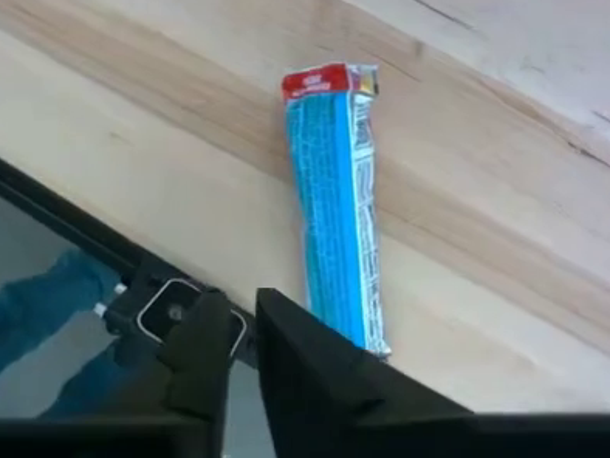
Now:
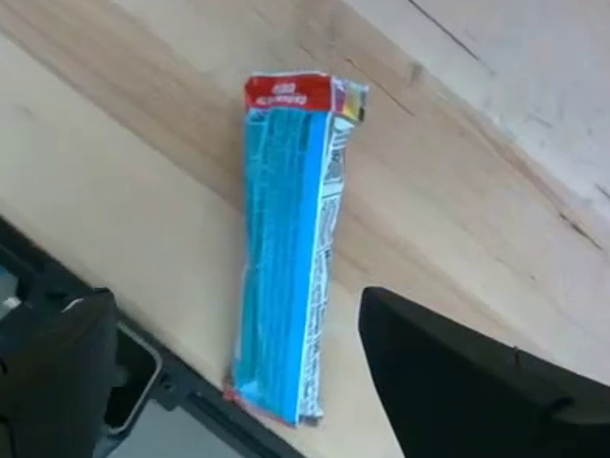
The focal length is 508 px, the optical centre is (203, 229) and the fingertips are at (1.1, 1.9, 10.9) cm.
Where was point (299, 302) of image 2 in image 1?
[351, 251]
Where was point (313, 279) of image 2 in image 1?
[360, 230]
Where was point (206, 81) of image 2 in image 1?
[249, 86]
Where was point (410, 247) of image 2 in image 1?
[439, 192]
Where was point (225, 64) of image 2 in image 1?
[262, 70]
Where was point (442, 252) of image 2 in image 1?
[469, 193]
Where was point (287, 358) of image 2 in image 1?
[349, 303]
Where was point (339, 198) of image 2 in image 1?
[372, 160]
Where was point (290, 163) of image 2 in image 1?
[324, 136]
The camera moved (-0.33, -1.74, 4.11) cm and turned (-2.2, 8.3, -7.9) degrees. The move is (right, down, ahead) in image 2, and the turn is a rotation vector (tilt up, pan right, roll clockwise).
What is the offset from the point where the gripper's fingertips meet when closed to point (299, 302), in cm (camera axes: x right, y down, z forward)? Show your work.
Same point in image 1: (351, 251)
Lens distortion: small
Corrected for the turn = (351, 251) rotated by (2.2, -8.3, 7.9) degrees = (271, 246)
Disparity in y = 246 − 302 = -56 px
Pixels from centre = 246 − 229 = 17 px
Depth = (focal length × move down − pixels from centre × move ahead) ÷ disparity = (508 × (-1.74) − 17 × 4.11) ÷ (-56) = (-883.92 − 69.87) ÷ (-56) = -953.79 ÷ (-56) = 17.0 cm
Right of the camera = (x − centre x) × depth ÷ focal length = (299 − 203) × 17.0 ÷ 508 = 3.2 cm
Down from the camera = (y − centre y) × depth ÷ focal length = (302 − 229) × 17.0 ÷ 508 = 2.4 cm
From the fingertips = (right, down, depth) − fingertips = (3.2, 2.4, 17.0) − (1.1, 1.9, 10.9) = (2.1, 0.5, 6.1) cm
Between the fingers? no
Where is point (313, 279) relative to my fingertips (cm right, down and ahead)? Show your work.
Same point in image 1: (360, 230)
Lens distortion: small
Corrected for the turn = (360, 230) rotated by (2.2, -8.3, 7.9) degrees = (282, 227)
Disparity in y = 227 − 279 = -52 px
Pixels from centre = 227 − 229 = -2 px
Depth = (focal length × move down − pixels from centre × move ahead) ÷ disparity = (508 × (-1.74) − (-2) × 4.11) ÷ (-52) = (-883.92 − (-8.22)) ÷ (-52) = -875.7 ÷ (-52) = 16.8 cm
Right of the camera = (x − centre x) × depth ÷ focal length = (313 − 203) × 16.8 ÷ 508 = 3.6 cm
Down from the camera = (y − centre y) × depth ÷ focal length = (279 − 229) × 16.8 ÷ 508 = 1.7 cm
From the fingertips = (right, down, depth) − fingertips = (3.6, 1.7, 16.8) − (1.1, 1.9, 10.9) = (2.5, -0.2, 5.9) cm
Between the fingers? no
